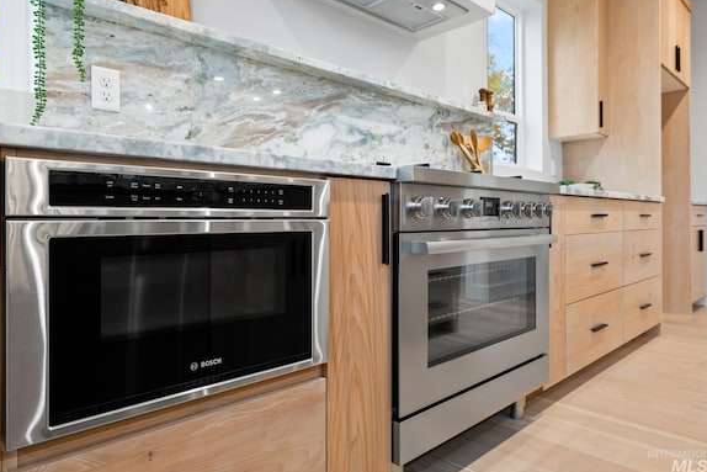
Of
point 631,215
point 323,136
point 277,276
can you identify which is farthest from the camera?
point 631,215

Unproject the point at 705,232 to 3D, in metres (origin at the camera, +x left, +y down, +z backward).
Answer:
(-3.06, -0.03, -4.08)

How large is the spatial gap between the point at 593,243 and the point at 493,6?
1.20 m

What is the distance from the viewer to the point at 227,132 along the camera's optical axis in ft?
5.00

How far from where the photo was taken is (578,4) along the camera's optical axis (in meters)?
3.25

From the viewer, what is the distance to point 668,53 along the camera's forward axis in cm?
330

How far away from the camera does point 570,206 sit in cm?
205

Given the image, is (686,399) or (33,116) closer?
(33,116)

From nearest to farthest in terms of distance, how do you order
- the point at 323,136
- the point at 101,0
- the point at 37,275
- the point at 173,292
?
the point at 37,275 < the point at 173,292 < the point at 101,0 < the point at 323,136

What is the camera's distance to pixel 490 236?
1.55 m

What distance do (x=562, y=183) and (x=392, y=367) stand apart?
2.41 m

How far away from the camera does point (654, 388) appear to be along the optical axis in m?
2.16

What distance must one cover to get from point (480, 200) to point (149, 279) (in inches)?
41.4

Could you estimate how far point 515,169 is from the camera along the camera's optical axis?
9.96 feet

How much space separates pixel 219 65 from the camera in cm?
151

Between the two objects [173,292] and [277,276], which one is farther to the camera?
[277,276]

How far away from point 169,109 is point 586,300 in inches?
77.8

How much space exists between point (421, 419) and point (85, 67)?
1360mm

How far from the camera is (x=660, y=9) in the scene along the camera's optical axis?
317 cm

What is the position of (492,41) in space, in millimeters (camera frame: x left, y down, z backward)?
(-950, -1336, -3162)

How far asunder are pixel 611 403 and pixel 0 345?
216 cm

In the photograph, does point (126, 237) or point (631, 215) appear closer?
point (126, 237)

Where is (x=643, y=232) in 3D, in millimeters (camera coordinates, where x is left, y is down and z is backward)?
(-1774, -23, -2855)
